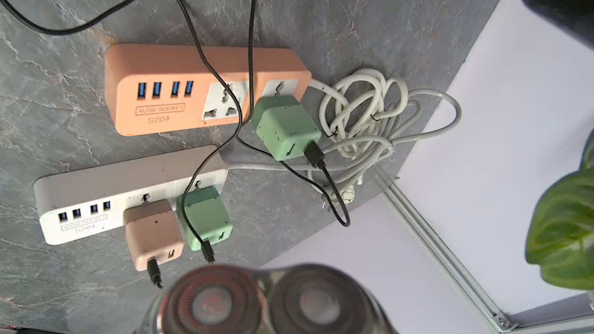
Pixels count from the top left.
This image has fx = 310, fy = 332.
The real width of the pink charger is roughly 4.3 cm.
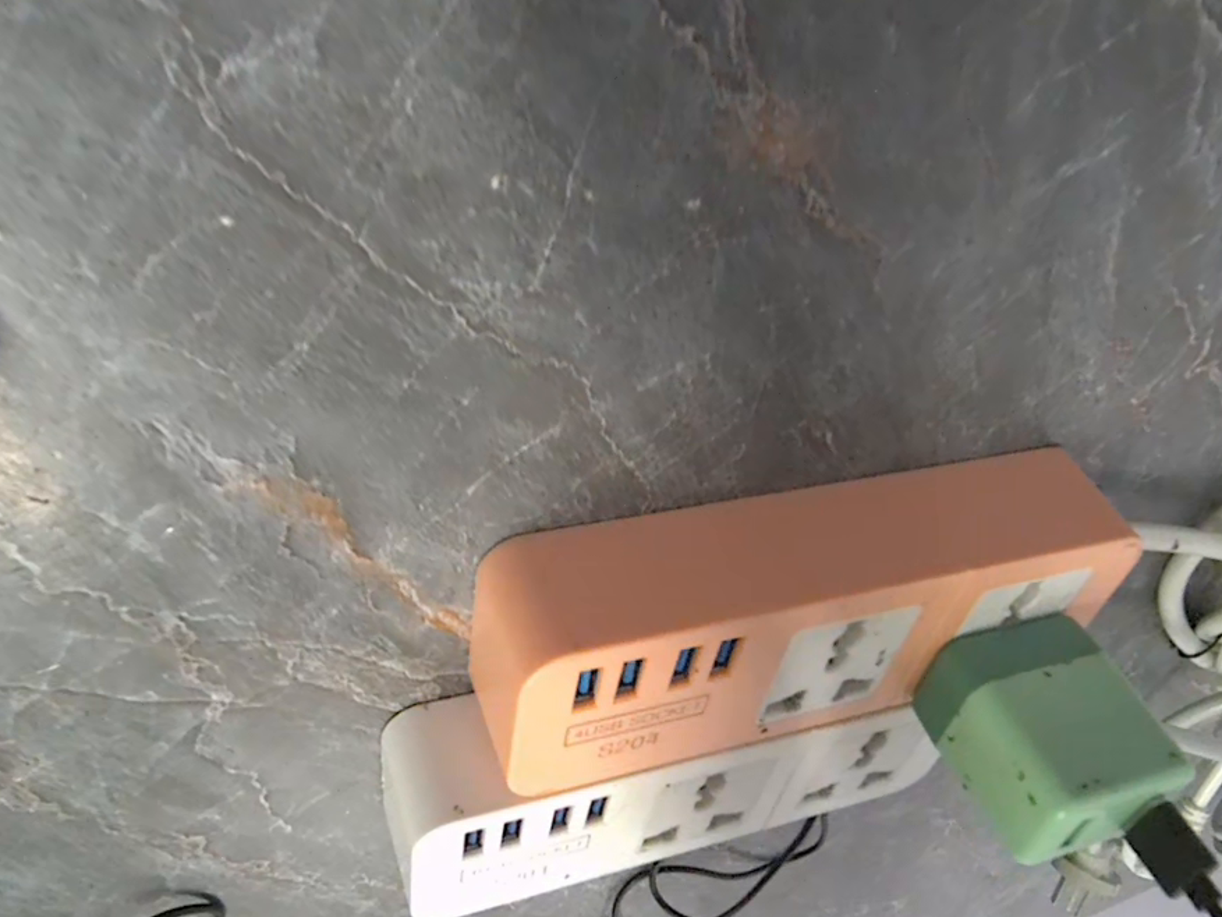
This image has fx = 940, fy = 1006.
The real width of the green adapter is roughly 4.4 cm.
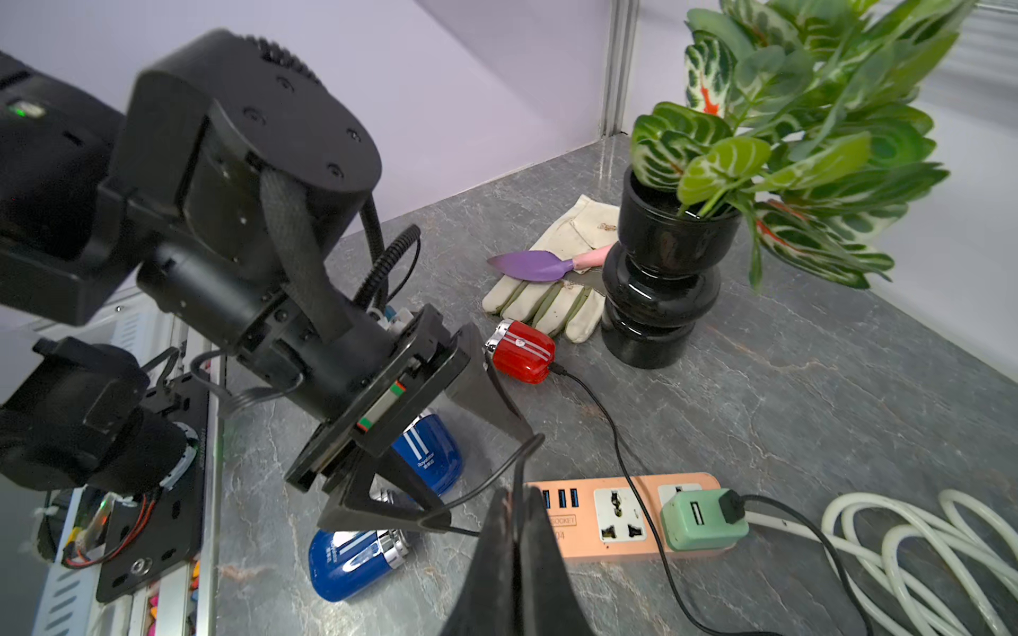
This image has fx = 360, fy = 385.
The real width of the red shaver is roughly 6.7 cm.
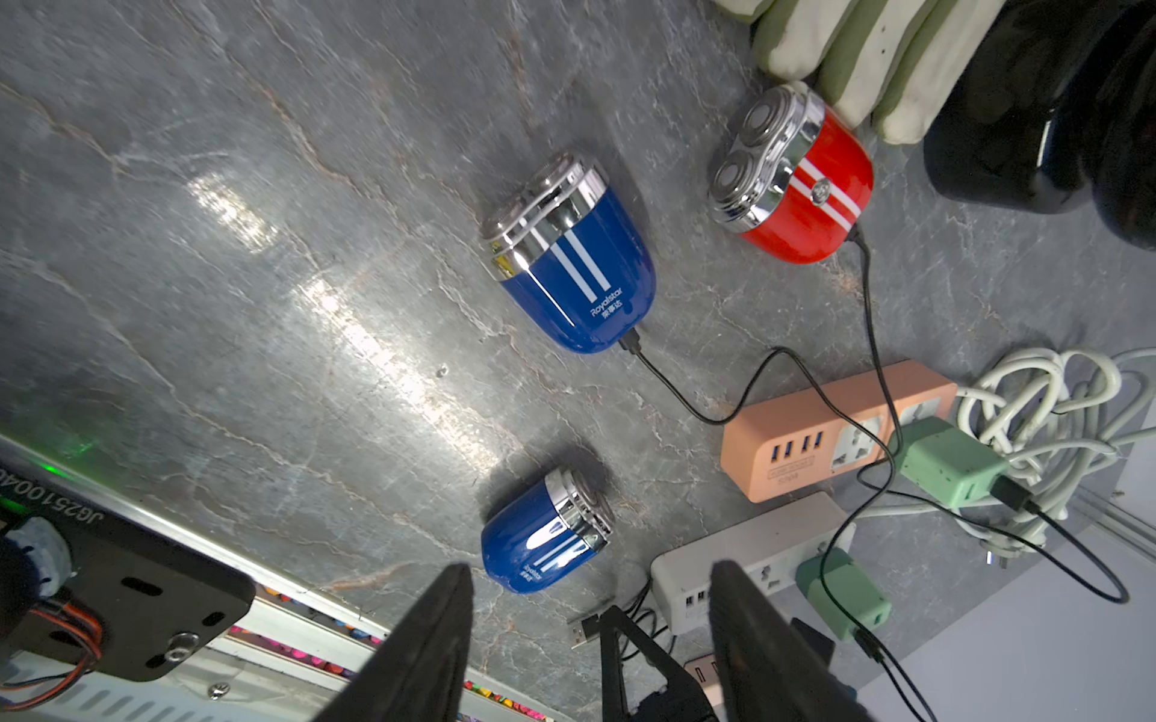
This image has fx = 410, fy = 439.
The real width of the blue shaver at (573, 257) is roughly 6.8 cm.
